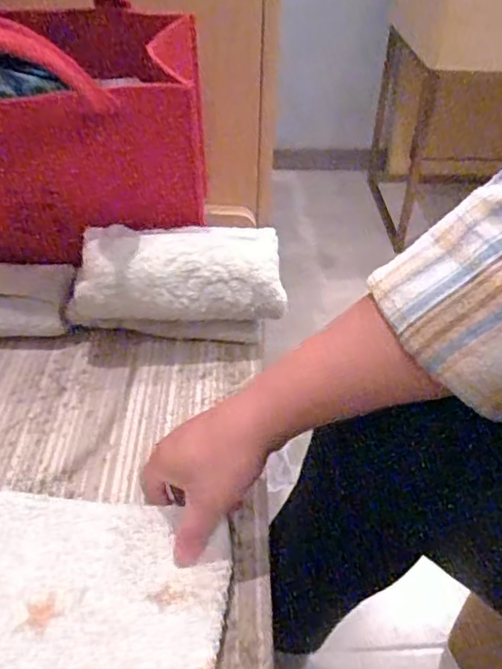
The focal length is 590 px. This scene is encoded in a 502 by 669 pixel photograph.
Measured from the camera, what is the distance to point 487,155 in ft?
5.454

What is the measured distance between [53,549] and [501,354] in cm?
29.4

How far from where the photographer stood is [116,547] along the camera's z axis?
0.379 metres

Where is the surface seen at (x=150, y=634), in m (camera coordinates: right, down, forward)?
(-0.057, 0.171, 0.337)

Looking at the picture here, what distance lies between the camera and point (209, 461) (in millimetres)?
353

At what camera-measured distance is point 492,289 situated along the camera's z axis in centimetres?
29.2

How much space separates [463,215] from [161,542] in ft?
0.889

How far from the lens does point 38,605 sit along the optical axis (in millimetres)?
350

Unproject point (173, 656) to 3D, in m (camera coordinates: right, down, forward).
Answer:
(-0.042, 0.177, 0.324)

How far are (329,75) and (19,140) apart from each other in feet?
4.085

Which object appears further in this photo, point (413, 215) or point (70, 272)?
point (413, 215)

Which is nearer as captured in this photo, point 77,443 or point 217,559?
point 217,559

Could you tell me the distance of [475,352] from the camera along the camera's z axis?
0.984 feet

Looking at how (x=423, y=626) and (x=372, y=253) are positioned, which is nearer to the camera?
(x=423, y=626)

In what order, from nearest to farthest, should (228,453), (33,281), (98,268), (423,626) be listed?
1. (228,453)
2. (98,268)
3. (33,281)
4. (423,626)

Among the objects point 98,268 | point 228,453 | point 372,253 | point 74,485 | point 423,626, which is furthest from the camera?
point 372,253

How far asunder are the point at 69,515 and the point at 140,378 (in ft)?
0.504

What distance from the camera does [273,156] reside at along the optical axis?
168.2cm

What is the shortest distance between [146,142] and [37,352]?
8.31 inches

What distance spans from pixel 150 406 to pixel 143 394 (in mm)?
16

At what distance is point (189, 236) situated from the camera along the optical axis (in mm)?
515

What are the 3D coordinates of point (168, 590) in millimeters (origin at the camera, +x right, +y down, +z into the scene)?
(-50, 156, 358)

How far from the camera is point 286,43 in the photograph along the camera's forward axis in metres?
1.379
